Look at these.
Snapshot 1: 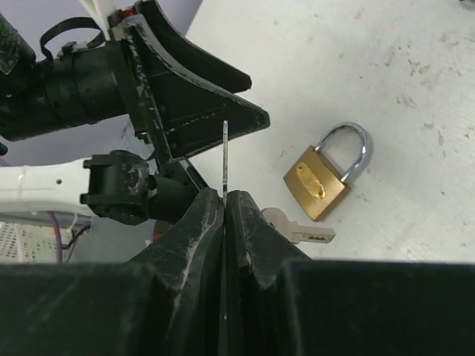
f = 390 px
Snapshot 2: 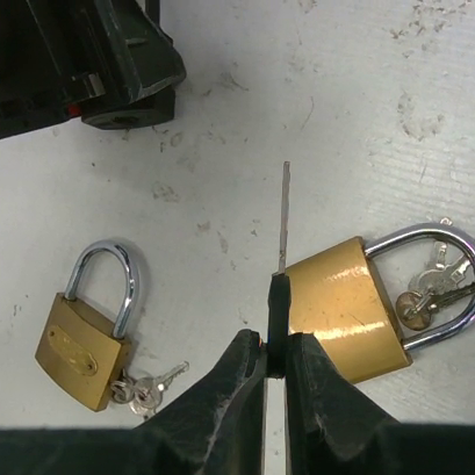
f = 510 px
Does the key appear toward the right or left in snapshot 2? right
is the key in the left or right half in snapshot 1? right
